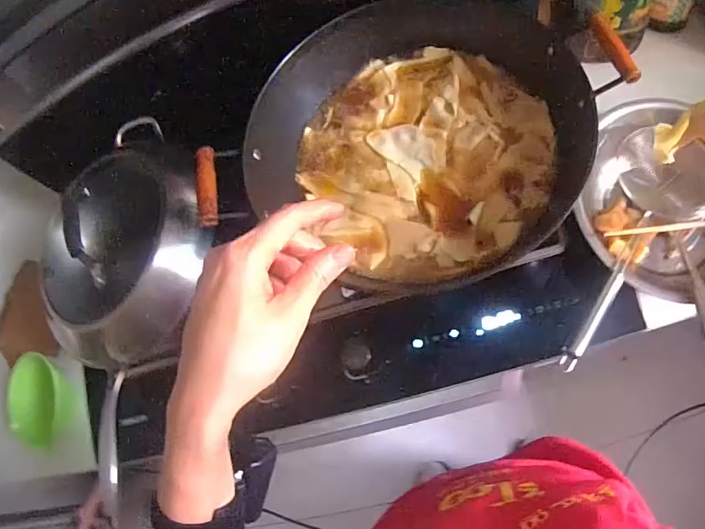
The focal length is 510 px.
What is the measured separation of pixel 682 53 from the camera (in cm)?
76.1

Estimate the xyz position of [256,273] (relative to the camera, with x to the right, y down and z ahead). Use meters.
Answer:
(-0.055, 0.005, 0.288)

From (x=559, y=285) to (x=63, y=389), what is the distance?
77.1 centimetres

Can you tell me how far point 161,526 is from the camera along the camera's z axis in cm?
28.8

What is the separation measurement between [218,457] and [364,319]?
394 mm

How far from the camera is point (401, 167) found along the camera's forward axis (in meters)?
0.619

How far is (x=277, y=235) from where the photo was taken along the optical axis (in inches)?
11.89

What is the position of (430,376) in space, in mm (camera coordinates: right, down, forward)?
(99, 145, 638)

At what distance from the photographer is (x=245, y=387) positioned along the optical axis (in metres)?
0.283

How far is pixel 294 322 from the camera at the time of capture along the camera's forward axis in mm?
295

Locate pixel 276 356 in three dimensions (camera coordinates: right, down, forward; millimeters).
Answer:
(-45, 52, 289)

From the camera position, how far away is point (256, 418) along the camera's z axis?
67.8cm

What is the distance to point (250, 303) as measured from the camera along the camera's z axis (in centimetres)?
28.2

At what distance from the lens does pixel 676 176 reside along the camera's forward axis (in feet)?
1.933
